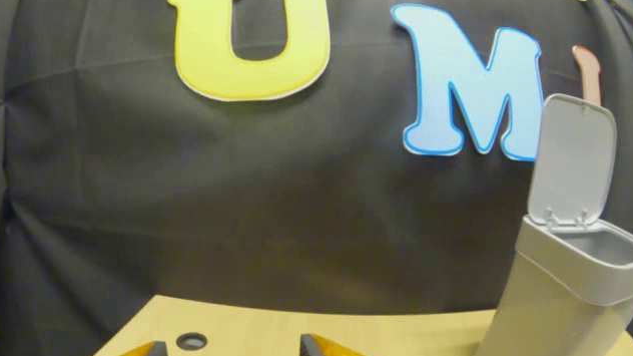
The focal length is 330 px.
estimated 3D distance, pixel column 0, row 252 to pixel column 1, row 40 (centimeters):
69
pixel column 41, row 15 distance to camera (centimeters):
53
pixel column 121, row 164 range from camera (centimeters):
57
